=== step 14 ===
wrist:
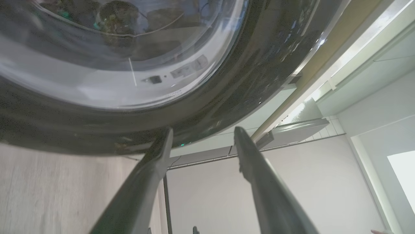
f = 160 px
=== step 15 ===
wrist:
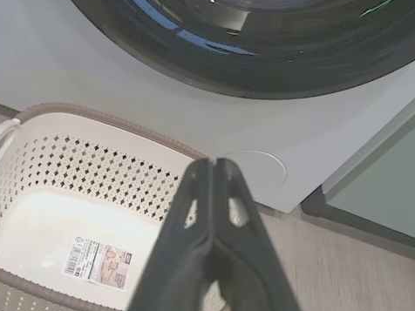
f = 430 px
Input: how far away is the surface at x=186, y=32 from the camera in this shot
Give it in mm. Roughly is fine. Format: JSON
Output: {"estimate_mm": 473}
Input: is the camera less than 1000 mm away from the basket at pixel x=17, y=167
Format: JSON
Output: {"estimate": true}
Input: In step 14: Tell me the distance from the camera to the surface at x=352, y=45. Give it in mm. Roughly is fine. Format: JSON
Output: {"estimate_mm": 307}
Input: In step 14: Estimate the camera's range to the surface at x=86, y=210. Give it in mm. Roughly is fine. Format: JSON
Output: {"estimate_mm": 722}
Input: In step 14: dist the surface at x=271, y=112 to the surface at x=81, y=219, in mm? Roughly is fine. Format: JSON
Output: {"estimate_mm": 948}
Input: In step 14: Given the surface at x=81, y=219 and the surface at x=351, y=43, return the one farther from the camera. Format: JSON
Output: {"estimate": "surface at x=81, y=219"}
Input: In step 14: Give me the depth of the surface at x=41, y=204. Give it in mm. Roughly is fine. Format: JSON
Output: {"estimate_mm": 508}
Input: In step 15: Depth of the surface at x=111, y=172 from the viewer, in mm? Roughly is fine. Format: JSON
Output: {"estimate_mm": 599}
